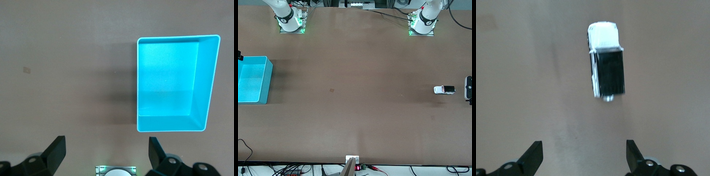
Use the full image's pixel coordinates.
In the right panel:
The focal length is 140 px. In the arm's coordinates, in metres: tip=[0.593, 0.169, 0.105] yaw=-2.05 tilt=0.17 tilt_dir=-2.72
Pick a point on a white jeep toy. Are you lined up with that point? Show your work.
White jeep toy: at (606, 60)
Spot straight below the gripper: (581, 111)
Error right in the picture ~ 0.039 m
Error up in the picture ~ 0.094 m
Picture right, in the arm's axes = (cos(yaw), sin(yaw)) = (cos(-2.05), sin(-2.05)) = (-0.461, -0.887)
Picture up, in the arm's axes = (-sin(yaw), cos(yaw)) = (0.887, -0.461)
Move = error right * picture right + error up * picture up = 0.039 * (-0.461, -0.887) + 0.094 * (0.887, -0.461) = (0.065, -0.078) m
New position = tip + move = (0.593, 0.169) + (0.065, -0.078) = (0.658, 0.091) m
Length of the move = sqrt(0.065**2 + (-0.078)**2) = 0.102 m
Lined up (within 0.02 m)? 0.102 >= 0.02, so no
